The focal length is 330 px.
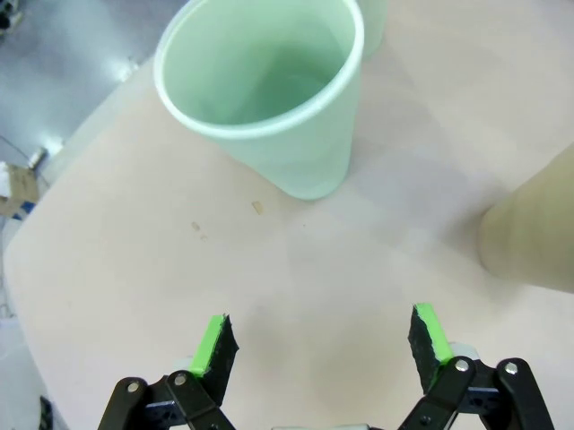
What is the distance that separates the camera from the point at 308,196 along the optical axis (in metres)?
0.254

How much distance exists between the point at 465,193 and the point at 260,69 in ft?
0.614

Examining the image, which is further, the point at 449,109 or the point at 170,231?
the point at 170,231

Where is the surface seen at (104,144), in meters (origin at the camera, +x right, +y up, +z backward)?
(-0.207, 0.086, -0.322)

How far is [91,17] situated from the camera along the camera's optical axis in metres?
1.234

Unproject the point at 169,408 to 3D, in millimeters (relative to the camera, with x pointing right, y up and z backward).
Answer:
(-37, -60, -86)

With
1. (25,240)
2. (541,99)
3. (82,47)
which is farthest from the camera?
(82,47)

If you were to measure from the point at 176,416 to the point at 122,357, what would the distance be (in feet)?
0.817

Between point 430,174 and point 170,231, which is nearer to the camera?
point 430,174

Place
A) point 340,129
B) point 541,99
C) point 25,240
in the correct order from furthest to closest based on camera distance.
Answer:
point 25,240 > point 541,99 > point 340,129

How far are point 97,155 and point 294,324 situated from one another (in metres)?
0.282

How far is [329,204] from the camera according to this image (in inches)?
10.41

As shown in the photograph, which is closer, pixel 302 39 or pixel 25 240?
pixel 302 39

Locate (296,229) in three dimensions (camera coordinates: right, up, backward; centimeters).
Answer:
(0.8, -0.7, -26.7)

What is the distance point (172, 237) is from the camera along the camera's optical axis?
289 millimetres

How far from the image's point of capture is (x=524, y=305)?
218mm

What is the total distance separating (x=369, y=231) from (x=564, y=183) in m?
0.165

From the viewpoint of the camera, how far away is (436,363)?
9.3 centimetres

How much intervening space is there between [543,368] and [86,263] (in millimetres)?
468

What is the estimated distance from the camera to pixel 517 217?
0.155 metres

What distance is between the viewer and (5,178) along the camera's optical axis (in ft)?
4.425

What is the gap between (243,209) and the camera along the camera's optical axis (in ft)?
0.912

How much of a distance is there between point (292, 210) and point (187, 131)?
132 millimetres
